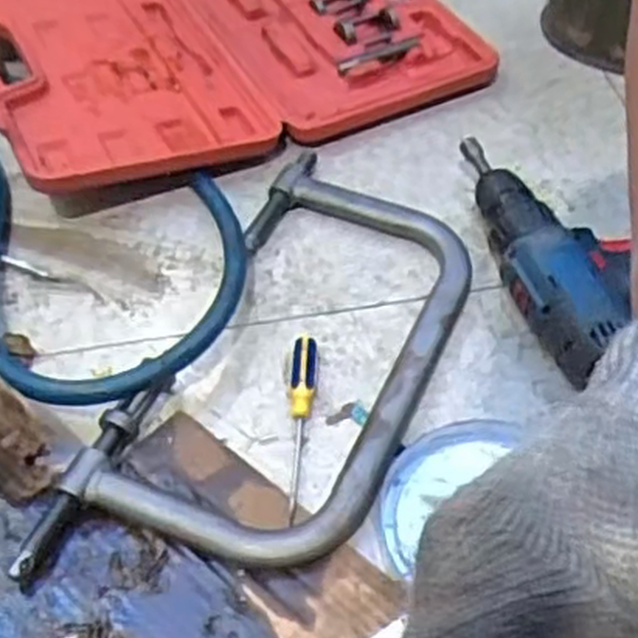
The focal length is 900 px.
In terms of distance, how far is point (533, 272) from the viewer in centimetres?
57.0

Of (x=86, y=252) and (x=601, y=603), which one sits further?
(x=86, y=252)

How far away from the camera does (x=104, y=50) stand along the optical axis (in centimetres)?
74.6

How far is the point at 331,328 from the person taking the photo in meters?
0.601

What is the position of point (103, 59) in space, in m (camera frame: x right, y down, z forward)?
(-0.177, -0.212, 0.741)

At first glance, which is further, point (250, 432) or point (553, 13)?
point (553, 13)

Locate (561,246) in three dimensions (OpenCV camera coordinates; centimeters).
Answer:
(15.5, -4.7, 57.6)

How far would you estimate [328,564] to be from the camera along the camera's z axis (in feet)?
1.597

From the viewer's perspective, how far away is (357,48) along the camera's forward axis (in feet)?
2.553

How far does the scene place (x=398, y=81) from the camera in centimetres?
74.8

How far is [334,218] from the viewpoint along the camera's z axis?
2.173 ft

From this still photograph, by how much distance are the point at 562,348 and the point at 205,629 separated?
0.862ft

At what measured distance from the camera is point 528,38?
82.6 centimetres

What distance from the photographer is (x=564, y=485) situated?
173 millimetres

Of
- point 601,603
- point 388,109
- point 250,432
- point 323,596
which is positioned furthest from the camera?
point 388,109

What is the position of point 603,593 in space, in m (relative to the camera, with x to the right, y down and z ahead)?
(0.053, 0.052, 0.168)

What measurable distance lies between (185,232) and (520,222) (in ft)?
0.782

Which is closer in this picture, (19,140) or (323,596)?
(323,596)

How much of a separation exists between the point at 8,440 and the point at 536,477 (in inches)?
15.73

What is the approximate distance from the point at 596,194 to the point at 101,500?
0.429 m

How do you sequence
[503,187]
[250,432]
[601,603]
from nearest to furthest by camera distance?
[601,603], [250,432], [503,187]

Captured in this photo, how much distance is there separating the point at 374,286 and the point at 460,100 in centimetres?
21.8

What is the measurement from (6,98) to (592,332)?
1.485 feet
